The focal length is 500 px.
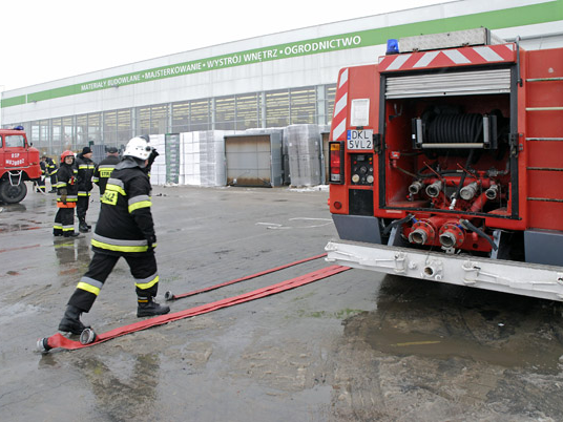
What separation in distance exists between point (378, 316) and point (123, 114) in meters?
37.6

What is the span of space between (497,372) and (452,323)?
0.99m

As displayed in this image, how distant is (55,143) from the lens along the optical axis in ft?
149

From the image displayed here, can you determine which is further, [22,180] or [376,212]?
[22,180]

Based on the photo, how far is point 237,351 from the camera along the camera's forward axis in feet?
12.7

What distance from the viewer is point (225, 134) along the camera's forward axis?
23.8 m

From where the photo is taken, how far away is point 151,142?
82.8 feet

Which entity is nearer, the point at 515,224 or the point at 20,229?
the point at 515,224

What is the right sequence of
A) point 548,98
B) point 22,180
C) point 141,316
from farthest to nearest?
point 22,180
point 141,316
point 548,98

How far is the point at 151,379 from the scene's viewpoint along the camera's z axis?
3432mm

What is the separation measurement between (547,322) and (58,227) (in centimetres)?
862

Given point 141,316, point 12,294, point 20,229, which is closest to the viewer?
point 141,316

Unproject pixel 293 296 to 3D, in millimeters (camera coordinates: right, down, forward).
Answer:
(129, 911, 5312)

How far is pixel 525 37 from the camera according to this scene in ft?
73.6

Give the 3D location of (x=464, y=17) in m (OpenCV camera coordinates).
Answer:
(8.86, -9.37, 24.09)

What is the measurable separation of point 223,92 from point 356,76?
2858 centimetres

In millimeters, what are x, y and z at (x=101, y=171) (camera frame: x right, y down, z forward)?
(-3202, -700, 8889)

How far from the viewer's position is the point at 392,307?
4.88m

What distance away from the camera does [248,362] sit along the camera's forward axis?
12.0 feet

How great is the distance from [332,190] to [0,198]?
15.9 metres

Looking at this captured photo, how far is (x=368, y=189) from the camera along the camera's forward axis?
4.95 meters

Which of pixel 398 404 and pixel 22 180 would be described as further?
pixel 22 180

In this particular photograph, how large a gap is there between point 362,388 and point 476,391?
0.71m
